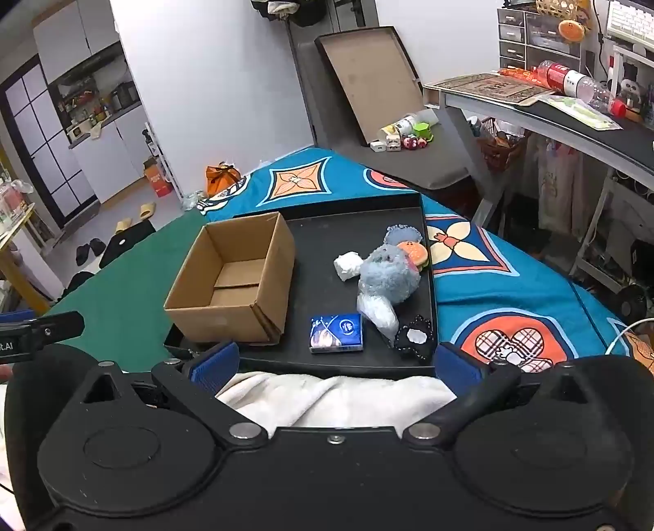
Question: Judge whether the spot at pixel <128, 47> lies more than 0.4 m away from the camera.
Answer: Yes.

